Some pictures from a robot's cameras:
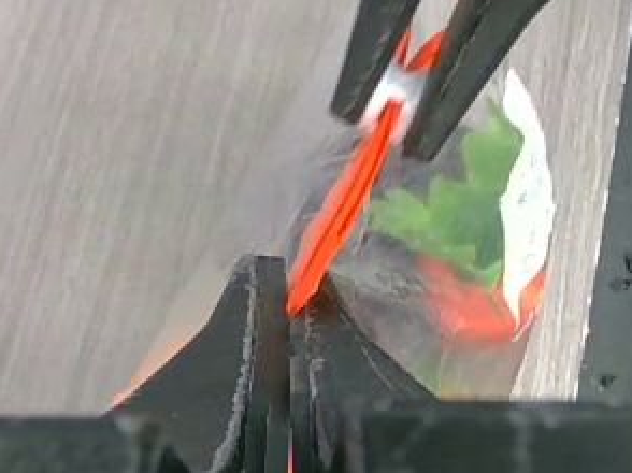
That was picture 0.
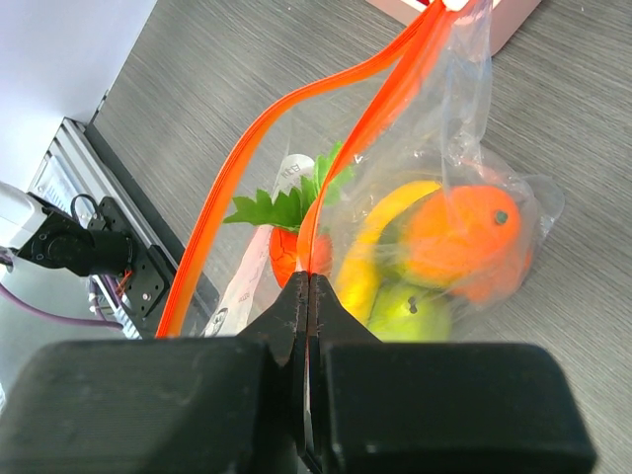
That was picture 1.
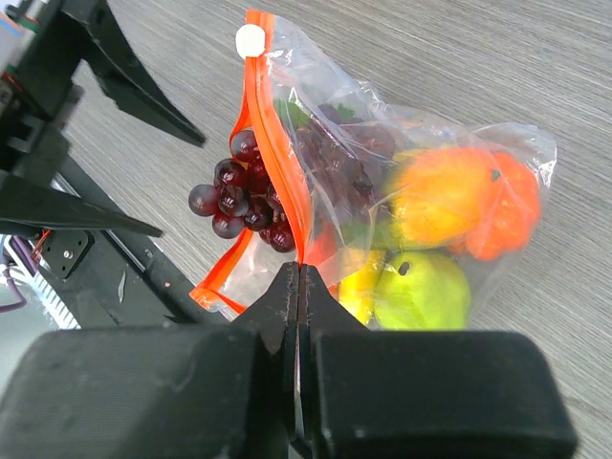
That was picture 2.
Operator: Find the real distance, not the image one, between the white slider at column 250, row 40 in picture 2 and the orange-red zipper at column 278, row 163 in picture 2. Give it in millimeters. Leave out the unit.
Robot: 75
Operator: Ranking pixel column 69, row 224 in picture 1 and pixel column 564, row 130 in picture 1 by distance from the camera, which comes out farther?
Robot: pixel column 69, row 224 in picture 1
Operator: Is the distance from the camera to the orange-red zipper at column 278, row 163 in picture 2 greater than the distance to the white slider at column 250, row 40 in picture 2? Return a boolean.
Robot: False
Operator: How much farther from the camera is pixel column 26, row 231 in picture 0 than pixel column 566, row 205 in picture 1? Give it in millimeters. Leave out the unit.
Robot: 125
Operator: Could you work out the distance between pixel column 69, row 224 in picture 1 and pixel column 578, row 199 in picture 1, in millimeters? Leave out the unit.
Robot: 527
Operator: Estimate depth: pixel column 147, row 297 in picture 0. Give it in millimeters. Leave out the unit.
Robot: 416
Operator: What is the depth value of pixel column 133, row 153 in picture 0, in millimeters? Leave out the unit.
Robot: 434
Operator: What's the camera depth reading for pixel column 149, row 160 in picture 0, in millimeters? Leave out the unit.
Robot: 433
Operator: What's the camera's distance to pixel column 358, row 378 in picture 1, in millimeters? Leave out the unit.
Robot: 33
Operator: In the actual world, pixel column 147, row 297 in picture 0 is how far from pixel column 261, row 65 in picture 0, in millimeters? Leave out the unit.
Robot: 135
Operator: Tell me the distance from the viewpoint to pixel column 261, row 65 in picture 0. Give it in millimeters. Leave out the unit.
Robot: 443
